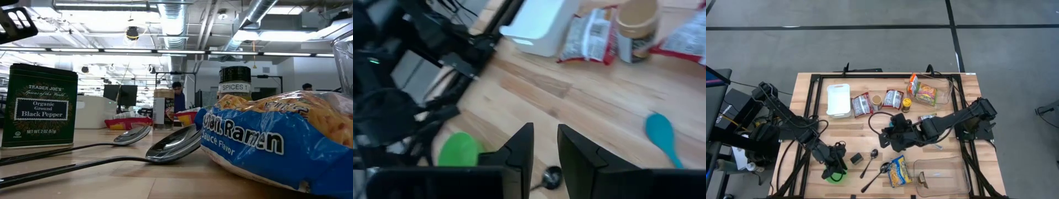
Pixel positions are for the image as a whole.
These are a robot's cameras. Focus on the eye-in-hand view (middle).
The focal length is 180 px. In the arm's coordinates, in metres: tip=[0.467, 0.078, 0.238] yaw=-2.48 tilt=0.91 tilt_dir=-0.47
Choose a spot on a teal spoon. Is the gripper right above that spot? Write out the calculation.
Teal spoon: pixel (662, 133)
Going straight down, the gripper lands at: (605, 166)
Gap right in the picture ≈ 0.093 m
Gap up in the picture ≈ 0.044 m
Picture right, in the arm's axes = (cos(yaw), sin(yaw)) = (cos(-2.48), sin(-2.48)) = (-0.789, -0.614)
Picture up, in the arm's axes = (-sin(yaw), cos(yaw)) = (0.614, -0.789)
Move = gap right × picture right + gap up × picture up = 0.093 × (-0.789, -0.614) + 0.044 × (0.614, -0.789) = (-0.046, -0.092) m
Goal = tip + move = (0.467, 0.078) + (-0.046, -0.092) = (0.421, -0.014) m
Distance to move = √((-0.046)² + (-0.092)²) = 0.103 m
Lined up (within 0.02 m)? 0.103 ≥ 0.02, so no
